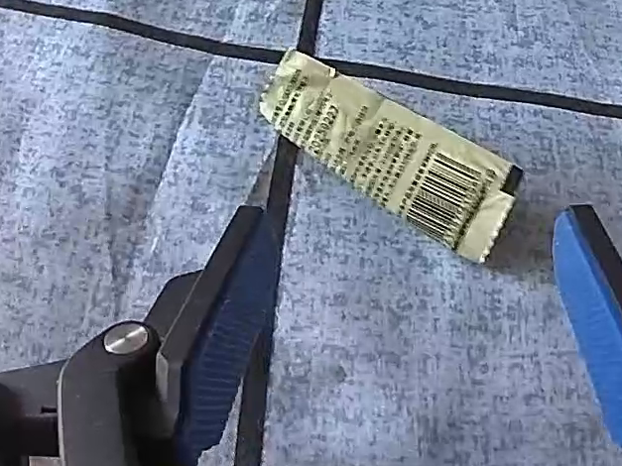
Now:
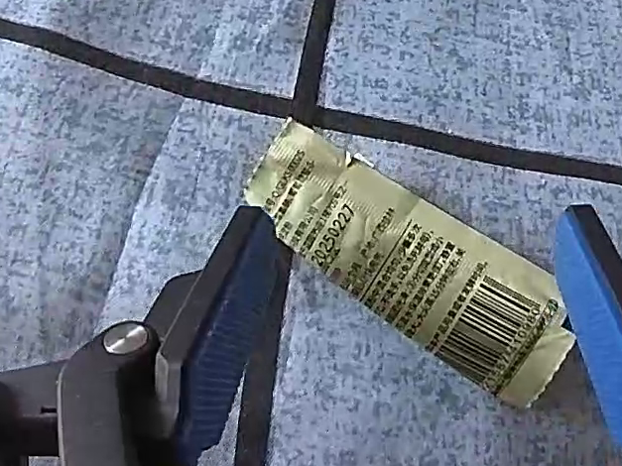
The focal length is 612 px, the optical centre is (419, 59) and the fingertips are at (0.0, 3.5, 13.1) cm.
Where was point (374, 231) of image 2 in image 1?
[354, 124]
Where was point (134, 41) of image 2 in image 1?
[173, 19]
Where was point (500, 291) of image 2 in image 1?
[450, 164]
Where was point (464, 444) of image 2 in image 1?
[433, 293]
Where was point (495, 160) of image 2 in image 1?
[453, 90]
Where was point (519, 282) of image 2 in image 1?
[463, 156]
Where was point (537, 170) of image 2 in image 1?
[488, 97]
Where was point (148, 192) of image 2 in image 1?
[188, 118]
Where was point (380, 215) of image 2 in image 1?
[357, 112]
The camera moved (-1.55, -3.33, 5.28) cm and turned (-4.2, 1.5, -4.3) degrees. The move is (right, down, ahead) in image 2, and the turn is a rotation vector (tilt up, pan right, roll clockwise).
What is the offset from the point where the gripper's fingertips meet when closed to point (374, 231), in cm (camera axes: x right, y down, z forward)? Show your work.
In image 1: (354, 124)
Lens distortion: small
Corrected for the turn = (354, 124) rotated by (4.2, -1.5, 4.3) degrees = (335, 73)
Parallax in y = 73 - 231 = -158 px
Pixels from centre = 73 - 59 = 14 px
Depth = (focal length × move down - pixels from centre × move ahead) / parallax = (612 × (-3.33) - 14 × 5.28) / (-158) = (-2037.96 - 73.92) / (-158) = -2111.88 / (-158) = 13.4 cm
Right of the camera = (x - centre x) × depth / focal length = (374 - 419) × 13.4 / 612 = -1.0 cm
Down from the camera = (y - centre y) × depth / focal length = (231 - 59) × 13.4 / 612 = 3.8 cm
From the fingertips = (right, down, depth) - fingertips = (-1.0, 3.8, 13.4) - (0.0, 3.5, 13.1) = (-1.0, 0.3, 0.3) cm
Is that point where the fingertips would close? yes
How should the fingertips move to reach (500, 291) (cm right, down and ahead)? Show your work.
In image 1: (450, 164)
Lens distortion: too large to triangulate
Depth by eye ≈ 12.7 cm
Right of the camera ≈ 1.8 cm
Down from the camera ≈ 5.1 cm
From the fingertips = (right, down, depth) - fingertips = (1.8, 5.1, 12.7) - (0.0, 3.5, 13.1) = (1.8, 1.6, -0.4) cm
Is that point where the fingertips would close? maybe
